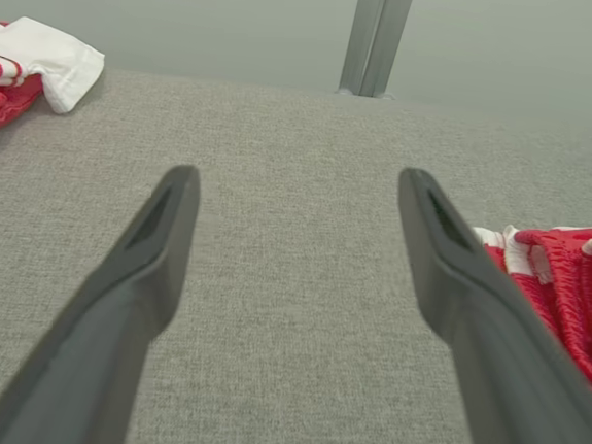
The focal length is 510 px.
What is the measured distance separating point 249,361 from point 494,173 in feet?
0.778

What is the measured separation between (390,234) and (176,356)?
0.454 feet

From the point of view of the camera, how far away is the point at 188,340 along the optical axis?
221 mm

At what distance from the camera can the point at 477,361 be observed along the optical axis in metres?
0.074

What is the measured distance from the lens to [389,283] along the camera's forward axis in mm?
263

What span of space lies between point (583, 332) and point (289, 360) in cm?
13.1

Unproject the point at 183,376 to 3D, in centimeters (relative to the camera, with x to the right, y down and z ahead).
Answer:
(-4.5, 6.2, 21.0)

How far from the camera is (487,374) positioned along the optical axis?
71 mm

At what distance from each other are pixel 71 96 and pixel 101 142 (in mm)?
52

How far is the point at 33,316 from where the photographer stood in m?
0.217

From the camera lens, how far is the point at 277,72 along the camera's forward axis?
0.733 meters

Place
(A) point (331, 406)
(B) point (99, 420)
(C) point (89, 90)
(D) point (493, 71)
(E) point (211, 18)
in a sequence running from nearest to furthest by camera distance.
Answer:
1. (B) point (99, 420)
2. (A) point (331, 406)
3. (C) point (89, 90)
4. (E) point (211, 18)
5. (D) point (493, 71)

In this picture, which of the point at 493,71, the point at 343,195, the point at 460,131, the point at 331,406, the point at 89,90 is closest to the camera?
the point at 331,406

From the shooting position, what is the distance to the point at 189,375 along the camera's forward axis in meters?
0.211

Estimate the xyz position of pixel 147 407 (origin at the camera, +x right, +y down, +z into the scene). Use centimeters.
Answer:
(-5.6, 7.0, 19.8)

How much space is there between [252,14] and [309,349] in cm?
56.8

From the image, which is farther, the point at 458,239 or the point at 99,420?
the point at 458,239

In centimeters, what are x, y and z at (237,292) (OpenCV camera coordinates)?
(-2.8, 3.3, 24.4)

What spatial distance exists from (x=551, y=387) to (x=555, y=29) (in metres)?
0.795

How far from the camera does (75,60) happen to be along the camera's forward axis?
362 mm

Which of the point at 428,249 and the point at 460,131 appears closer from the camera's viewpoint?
the point at 428,249

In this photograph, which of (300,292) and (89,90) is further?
(89,90)

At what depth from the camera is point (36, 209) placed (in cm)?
26.3
